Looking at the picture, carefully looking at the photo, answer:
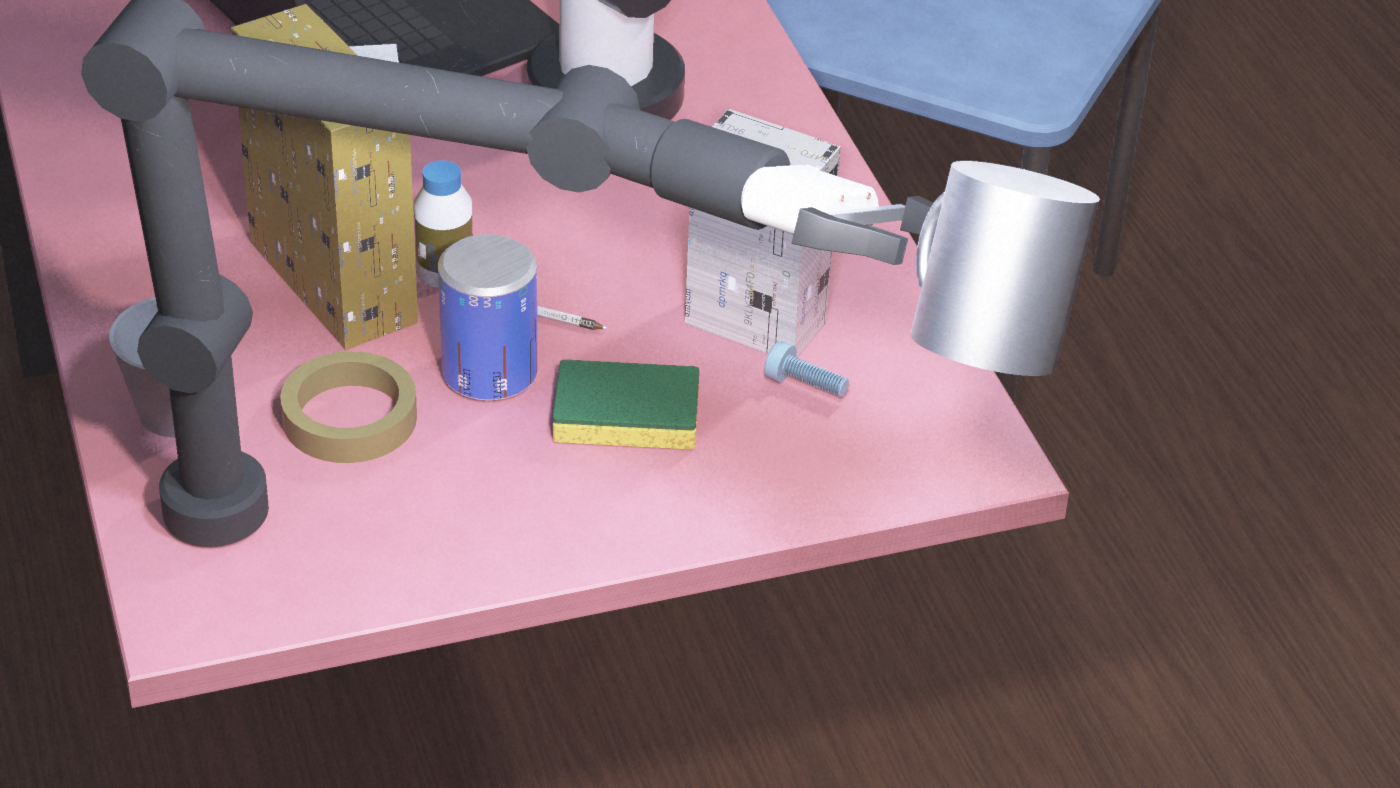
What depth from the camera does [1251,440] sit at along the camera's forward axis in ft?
10.259

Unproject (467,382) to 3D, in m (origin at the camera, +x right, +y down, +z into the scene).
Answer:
(-0.177, -0.009, 2.071)

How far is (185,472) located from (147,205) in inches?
9.30

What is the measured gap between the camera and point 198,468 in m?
1.921

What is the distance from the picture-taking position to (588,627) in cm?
286.5

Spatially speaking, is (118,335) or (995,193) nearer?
(995,193)

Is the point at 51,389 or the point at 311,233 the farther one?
the point at 51,389

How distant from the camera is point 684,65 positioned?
2384mm

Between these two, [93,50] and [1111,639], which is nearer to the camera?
[93,50]

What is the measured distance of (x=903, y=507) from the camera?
200.9cm

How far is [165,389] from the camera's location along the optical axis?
1.996 m

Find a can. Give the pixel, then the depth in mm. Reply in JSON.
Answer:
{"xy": [488, 317], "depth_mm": 2025}

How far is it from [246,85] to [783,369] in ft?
1.798

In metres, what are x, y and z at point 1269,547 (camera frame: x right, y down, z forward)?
(0.626, 0.169, 2.993)

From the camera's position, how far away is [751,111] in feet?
7.839

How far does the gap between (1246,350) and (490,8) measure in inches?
46.52

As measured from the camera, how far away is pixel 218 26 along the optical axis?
246.3 cm

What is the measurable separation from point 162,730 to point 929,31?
1085 millimetres
